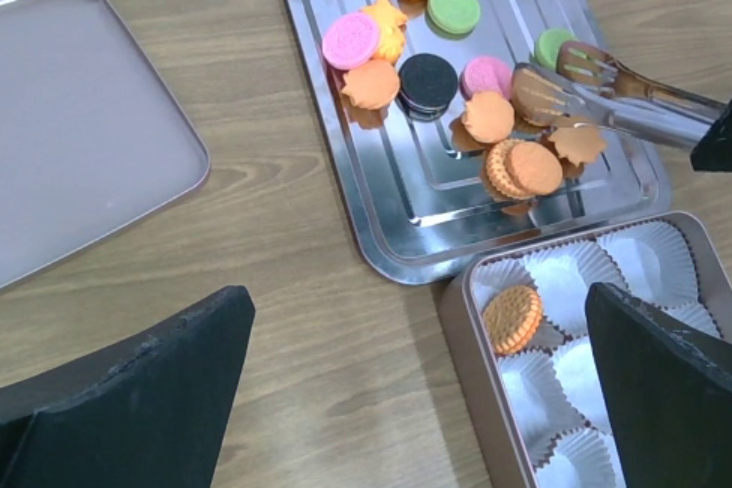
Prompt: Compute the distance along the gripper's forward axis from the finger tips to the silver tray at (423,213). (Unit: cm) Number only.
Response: 19.1

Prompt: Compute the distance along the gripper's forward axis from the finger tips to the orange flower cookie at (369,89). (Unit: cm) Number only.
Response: 26.4

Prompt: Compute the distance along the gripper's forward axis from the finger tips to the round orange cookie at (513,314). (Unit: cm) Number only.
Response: 11.2

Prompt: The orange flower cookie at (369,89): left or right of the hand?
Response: left

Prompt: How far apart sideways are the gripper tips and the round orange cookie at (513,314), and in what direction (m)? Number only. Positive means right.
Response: 0.059

